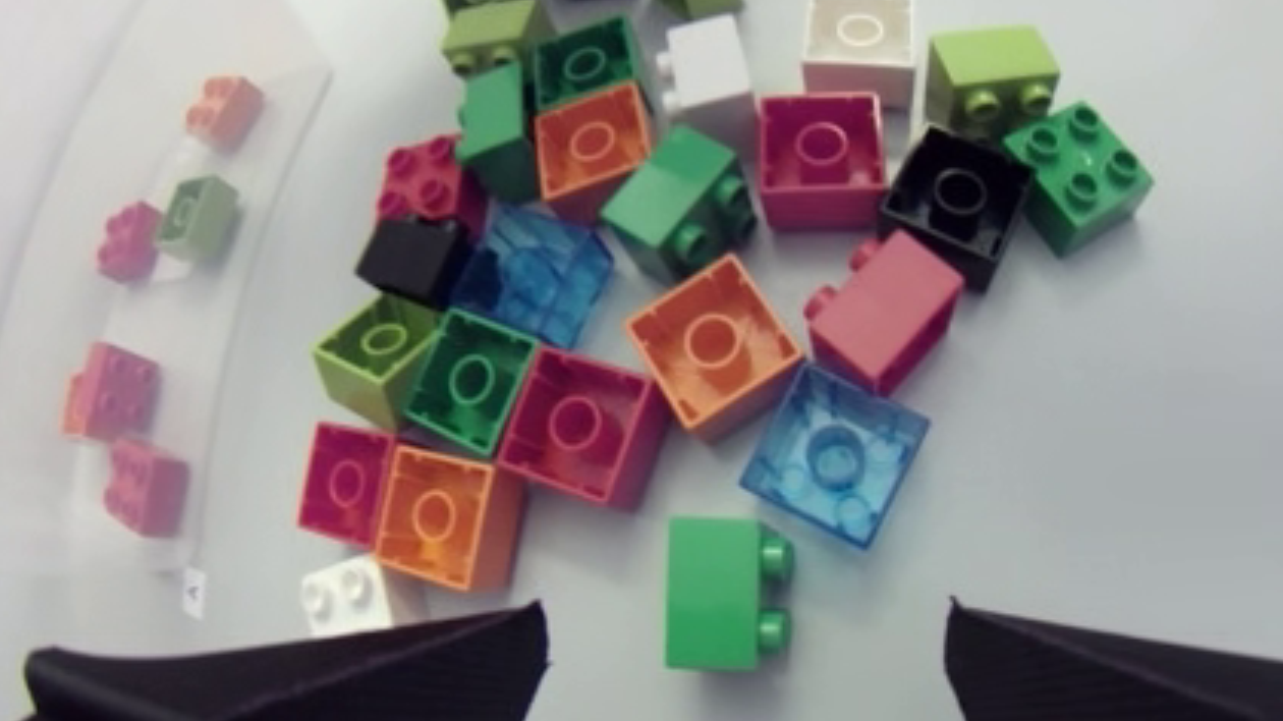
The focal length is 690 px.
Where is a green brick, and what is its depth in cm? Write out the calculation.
Position in the image: (722, 594)
Endpoints: (726, 671), (730, 519)
Size in pixels = √((730 − 726)² + (671 − 519)²) = 152 px
Actual size ≈ 3.1 cm
Depth = focal length × actual size / size in pixels = 690 × 3.1 / 152 = 14.1 cm
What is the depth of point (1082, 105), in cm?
15.5
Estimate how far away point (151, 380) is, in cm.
17.3
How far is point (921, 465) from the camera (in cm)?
16.7
